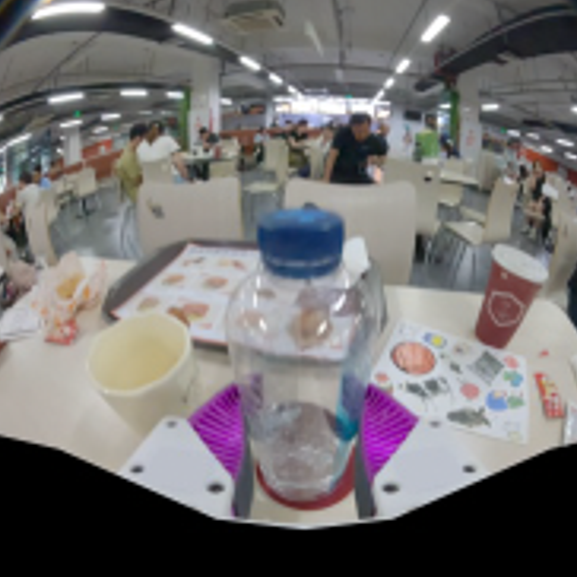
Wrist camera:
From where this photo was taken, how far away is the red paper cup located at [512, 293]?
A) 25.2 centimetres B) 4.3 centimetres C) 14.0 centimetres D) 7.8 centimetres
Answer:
A) 25.2 centimetres
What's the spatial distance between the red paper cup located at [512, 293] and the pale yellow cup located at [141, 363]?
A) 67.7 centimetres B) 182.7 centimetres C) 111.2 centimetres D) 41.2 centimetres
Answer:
D) 41.2 centimetres
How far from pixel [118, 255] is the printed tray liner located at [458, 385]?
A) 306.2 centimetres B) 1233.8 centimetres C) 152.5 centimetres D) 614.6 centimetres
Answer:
A) 306.2 centimetres
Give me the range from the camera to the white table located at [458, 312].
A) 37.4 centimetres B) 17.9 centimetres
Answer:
A) 37.4 centimetres
